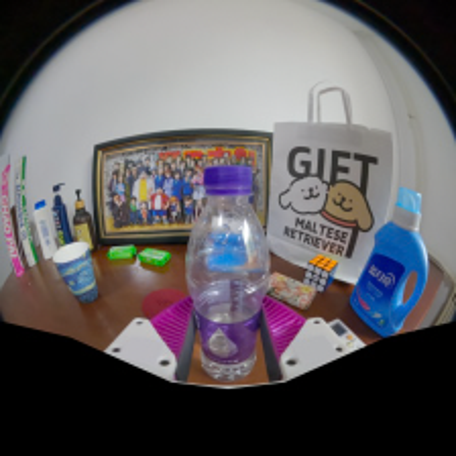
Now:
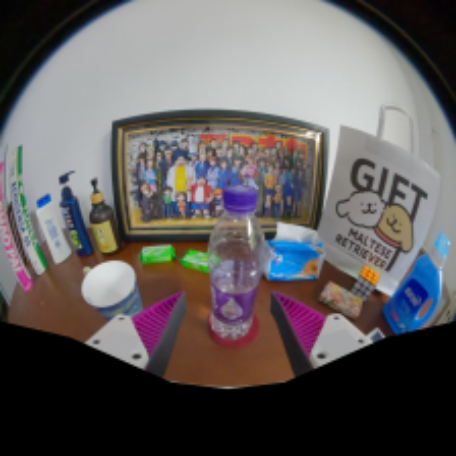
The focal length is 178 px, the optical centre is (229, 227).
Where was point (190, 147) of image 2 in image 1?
[151, 164]
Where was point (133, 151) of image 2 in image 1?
[109, 170]
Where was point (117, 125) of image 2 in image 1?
[97, 148]
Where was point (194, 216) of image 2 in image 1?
[154, 222]
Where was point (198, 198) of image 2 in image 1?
[157, 206]
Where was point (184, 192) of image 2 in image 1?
[145, 201]
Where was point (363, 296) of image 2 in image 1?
[318, 285]
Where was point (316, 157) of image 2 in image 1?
[265, 161]
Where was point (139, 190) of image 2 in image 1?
[112, 201]
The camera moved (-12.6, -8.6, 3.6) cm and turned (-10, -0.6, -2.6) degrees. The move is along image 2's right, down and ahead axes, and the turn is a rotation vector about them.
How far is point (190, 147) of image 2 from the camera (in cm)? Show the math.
In image 1: (151, 164)
Lens distortion: too large to triangulate
Depth by eye ≈ 41.0 cm
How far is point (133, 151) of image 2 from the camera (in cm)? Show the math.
In image 1: (109, 170)
Lens distortion: too large to triangulate
Depth by eye ≈ 39.0 cm
